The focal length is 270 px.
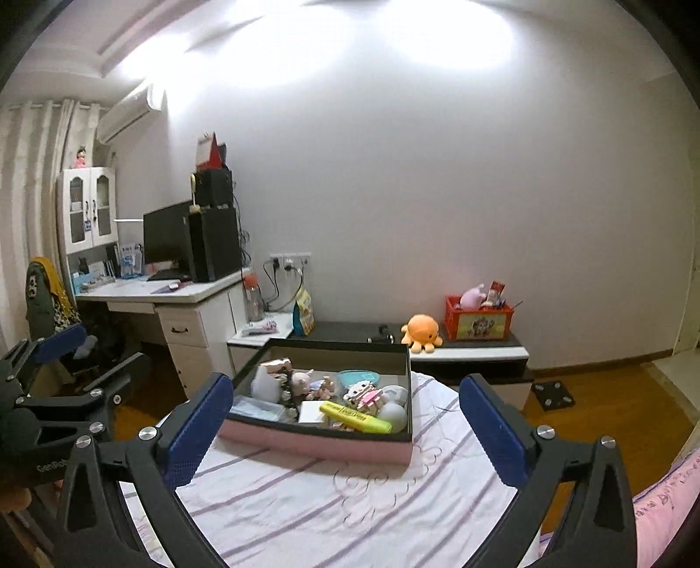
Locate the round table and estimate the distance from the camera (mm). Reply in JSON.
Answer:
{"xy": [350, 503], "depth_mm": 234}

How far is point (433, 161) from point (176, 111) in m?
1.751

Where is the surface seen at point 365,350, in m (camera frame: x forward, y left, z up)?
(0.492, -0.039, -0.093)

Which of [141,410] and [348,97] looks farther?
[141,410]

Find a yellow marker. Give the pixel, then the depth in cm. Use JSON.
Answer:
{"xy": [355, 417], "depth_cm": 32.1}

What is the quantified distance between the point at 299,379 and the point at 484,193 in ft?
4.146

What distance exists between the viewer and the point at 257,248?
4.803 feet

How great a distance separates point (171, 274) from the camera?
1.417 metres

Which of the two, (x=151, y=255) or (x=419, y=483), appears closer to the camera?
(x=419, y=483)

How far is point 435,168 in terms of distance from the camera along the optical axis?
1.163m

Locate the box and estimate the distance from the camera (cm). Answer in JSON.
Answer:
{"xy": [315, 446], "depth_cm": 29.4}

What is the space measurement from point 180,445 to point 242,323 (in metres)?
1.417

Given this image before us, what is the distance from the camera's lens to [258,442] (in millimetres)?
314

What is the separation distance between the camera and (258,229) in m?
1.426

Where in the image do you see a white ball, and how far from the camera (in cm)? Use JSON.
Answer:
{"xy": [393, 412], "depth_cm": 32.6}

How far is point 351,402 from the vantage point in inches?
13.60

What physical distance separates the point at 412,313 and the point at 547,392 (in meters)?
0.992

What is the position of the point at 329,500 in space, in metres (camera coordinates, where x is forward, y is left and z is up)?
(0.239, 0.016, -0.223)

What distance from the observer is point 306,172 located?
1282mm

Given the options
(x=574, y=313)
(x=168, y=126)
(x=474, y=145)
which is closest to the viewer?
(x=474, y=145)

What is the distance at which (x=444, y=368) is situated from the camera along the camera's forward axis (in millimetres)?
1087
